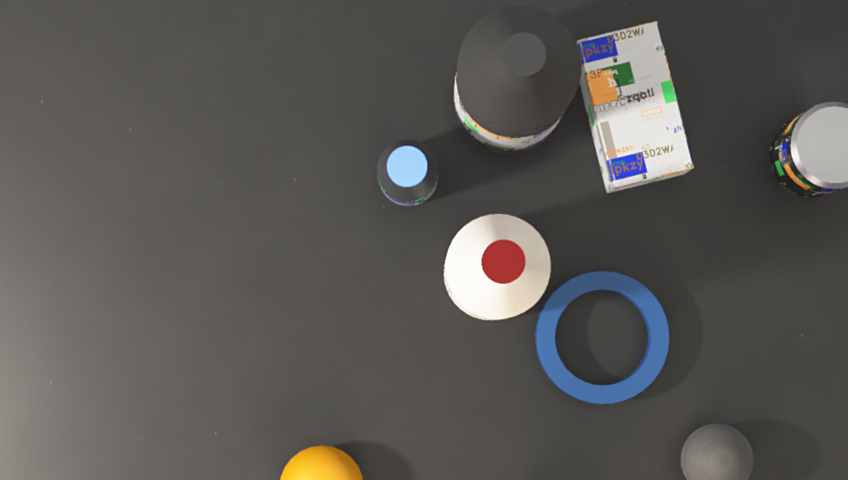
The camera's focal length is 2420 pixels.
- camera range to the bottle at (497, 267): 5.4 feet
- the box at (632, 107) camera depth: 6.1 feet
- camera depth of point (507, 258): 5.4 feet
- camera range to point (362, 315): 6.4 feet
